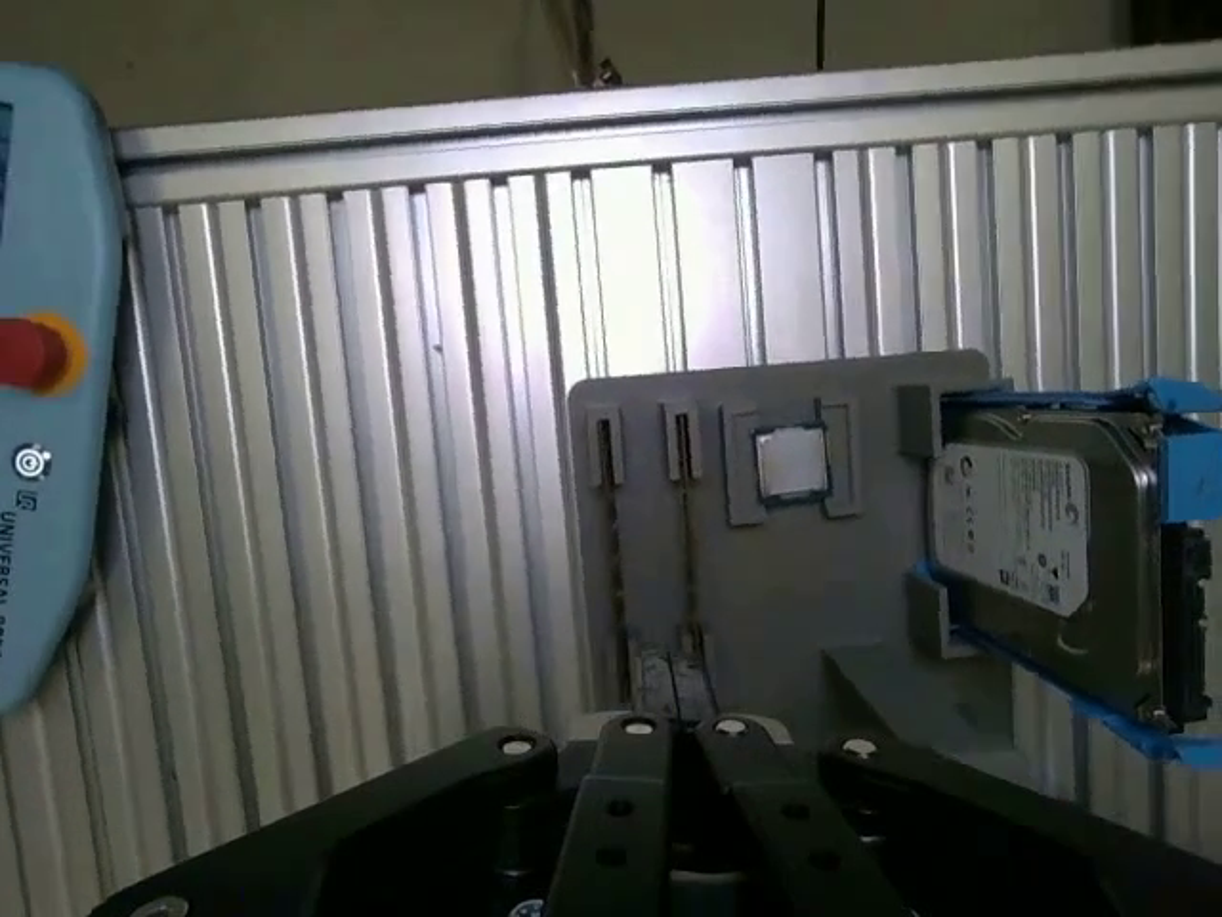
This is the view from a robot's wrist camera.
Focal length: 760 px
**What gripper opening do I need for the square silver chip, in centimetres? Digits only.**
3.3

**Estimate the true distance between the grey holder near (762, 595) and the ram near (615, 564). (in centimetres) Digits only.**
7.5

**Need depth of the square silver chip from the camera. (in centimetres) Digits only.**
35.8

**How far is the ram from me, looking through this camera, in centimetres? Digits only.**
37.1

